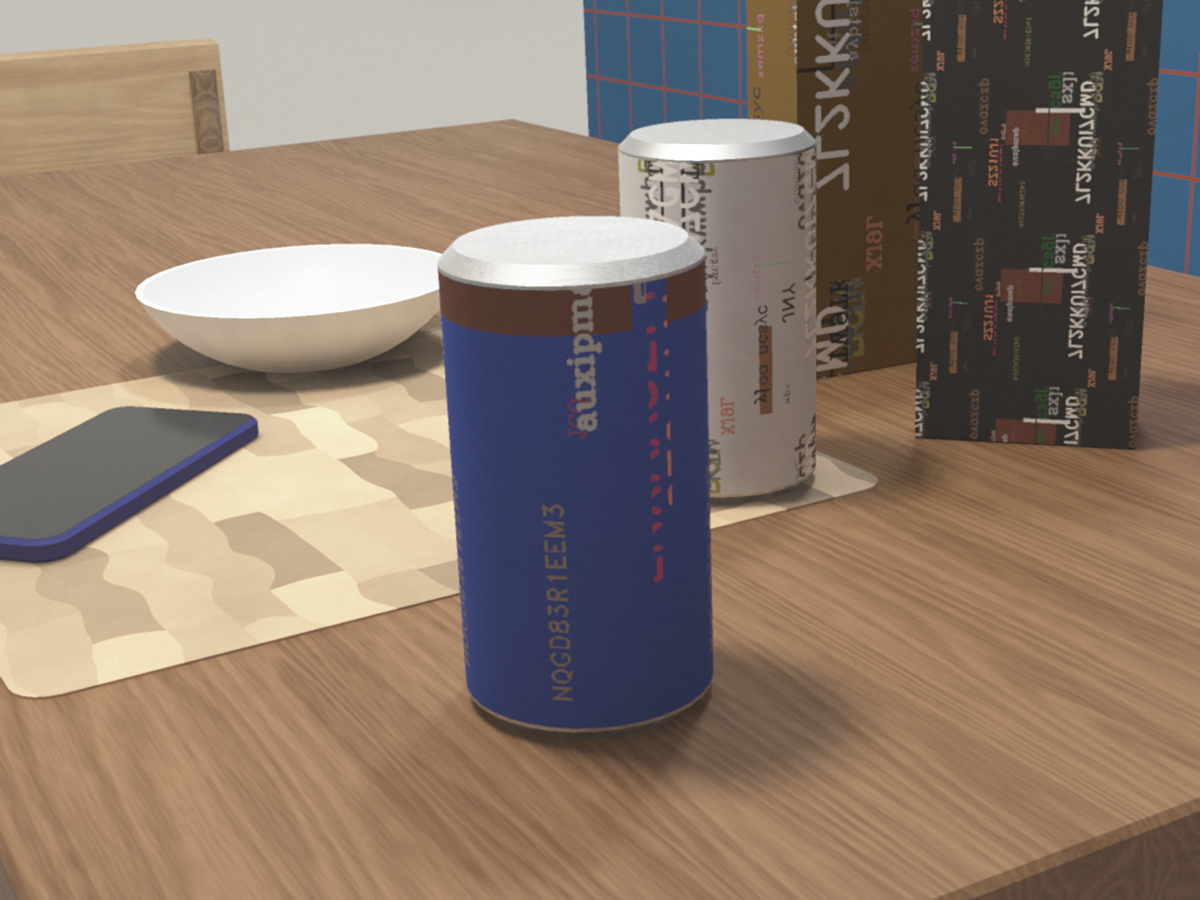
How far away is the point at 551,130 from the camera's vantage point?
1.461m

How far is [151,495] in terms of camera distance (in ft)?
2.028

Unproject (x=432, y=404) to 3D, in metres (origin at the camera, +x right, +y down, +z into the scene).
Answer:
(-0.069, -0.019, 0.724)

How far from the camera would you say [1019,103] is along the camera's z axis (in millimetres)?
611

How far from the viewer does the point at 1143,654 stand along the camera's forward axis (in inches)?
18.81

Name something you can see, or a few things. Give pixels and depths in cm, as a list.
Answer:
- phone [107, 475]: 62.7 cm
- bowl [296, 293]: 85.6 cm

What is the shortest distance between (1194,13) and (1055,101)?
0.408 metres

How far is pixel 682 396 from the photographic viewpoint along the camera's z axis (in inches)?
16.69

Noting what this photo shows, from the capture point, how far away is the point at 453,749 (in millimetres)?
441

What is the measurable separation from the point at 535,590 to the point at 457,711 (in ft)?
0.170

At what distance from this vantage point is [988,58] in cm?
60.9

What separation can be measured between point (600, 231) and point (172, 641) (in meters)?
0.179

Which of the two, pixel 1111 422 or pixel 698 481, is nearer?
pixel 698 481

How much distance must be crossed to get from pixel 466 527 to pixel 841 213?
0.331m

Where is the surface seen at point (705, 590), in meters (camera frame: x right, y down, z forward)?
(0.027, 0.036, 0.450)

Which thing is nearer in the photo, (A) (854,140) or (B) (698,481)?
(B) (698,481)

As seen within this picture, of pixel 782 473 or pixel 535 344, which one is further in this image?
pixel 782 473

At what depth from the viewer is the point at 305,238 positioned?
1.068m
